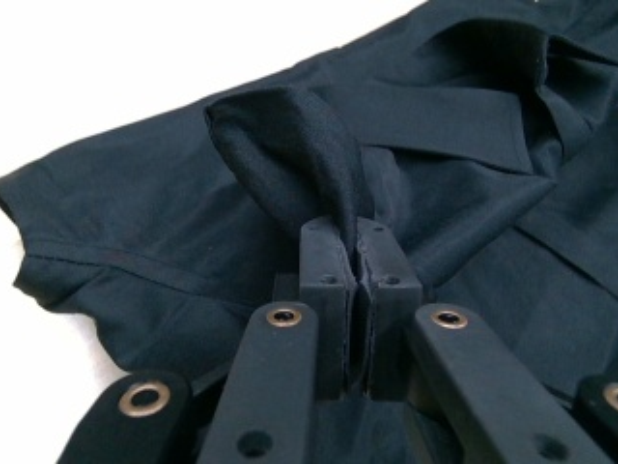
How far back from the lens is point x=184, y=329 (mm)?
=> 197
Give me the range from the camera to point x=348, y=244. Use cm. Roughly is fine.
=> 10
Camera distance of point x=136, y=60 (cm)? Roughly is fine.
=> 32
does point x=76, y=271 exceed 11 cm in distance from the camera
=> Yes
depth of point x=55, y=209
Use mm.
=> 216
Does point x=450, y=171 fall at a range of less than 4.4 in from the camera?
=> No
